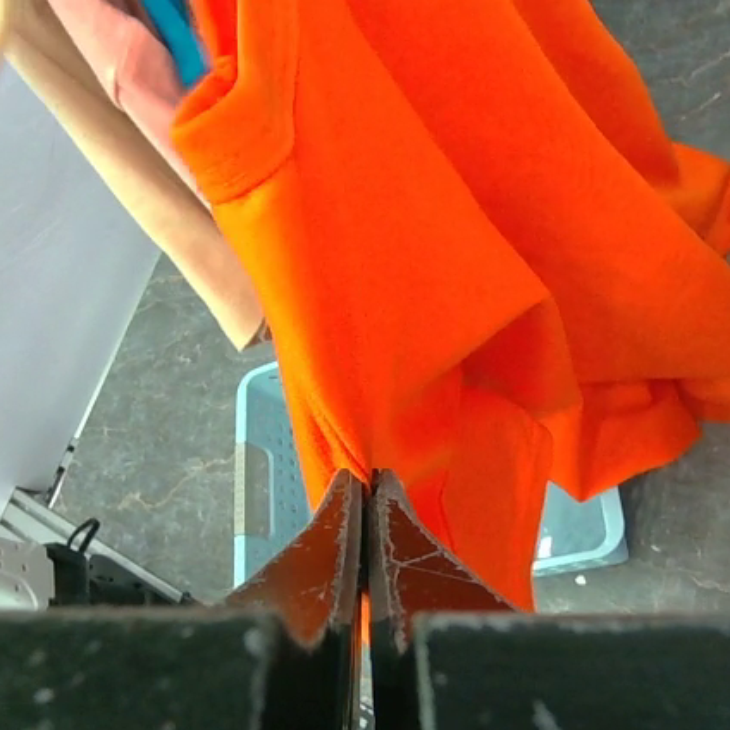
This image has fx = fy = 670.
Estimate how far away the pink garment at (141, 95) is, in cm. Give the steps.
True size: about 2.9 cm
Opposite edges: (121, 109), (176, 73)
Apparent size = sqrt((176 - 121)^2 + (109 - 73)^2) = 66 px
Depth = focal length * true size / apparent size = 670 * 2.9 / 66 = 29.4 cm
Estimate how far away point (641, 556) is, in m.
0.456
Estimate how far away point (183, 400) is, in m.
0.755
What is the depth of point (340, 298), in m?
0.156
